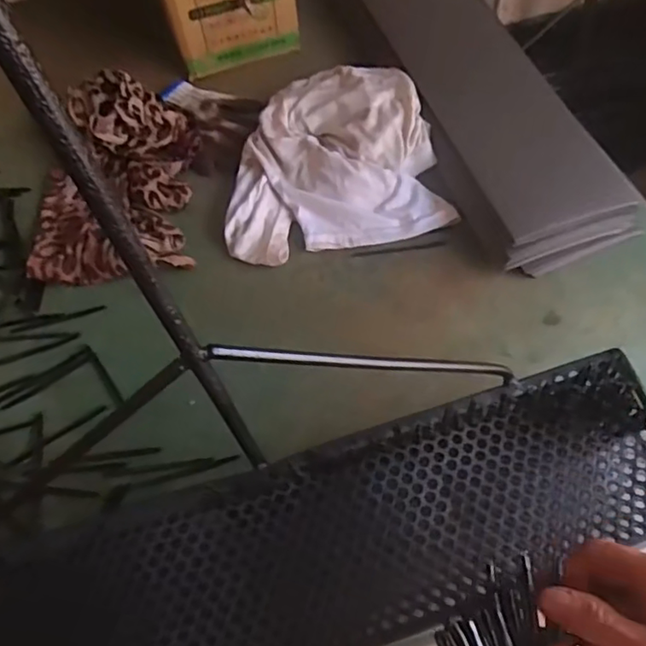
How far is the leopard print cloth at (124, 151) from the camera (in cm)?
65.5
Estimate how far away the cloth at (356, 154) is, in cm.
67.3
